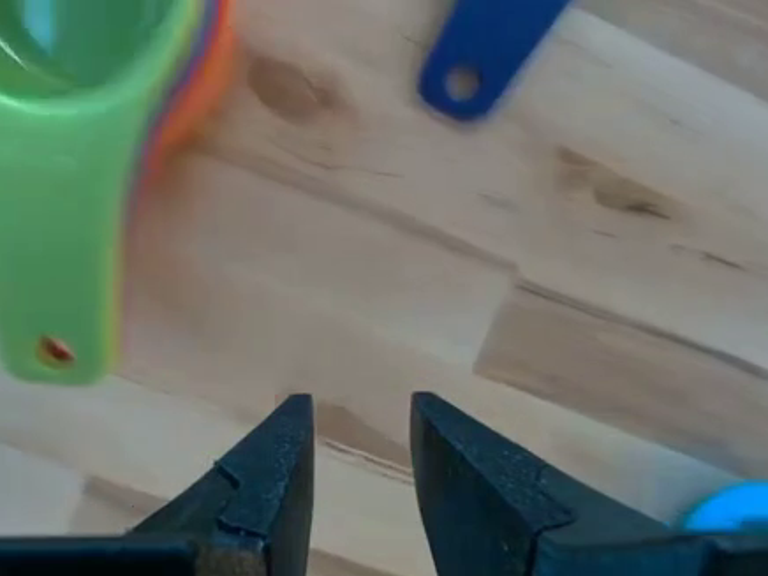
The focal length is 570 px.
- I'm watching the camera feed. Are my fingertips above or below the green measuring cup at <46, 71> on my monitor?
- Below
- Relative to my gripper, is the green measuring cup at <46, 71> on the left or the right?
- Left
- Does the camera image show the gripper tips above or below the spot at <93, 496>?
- Above
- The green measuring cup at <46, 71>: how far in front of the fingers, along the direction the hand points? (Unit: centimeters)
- 5.8 cm
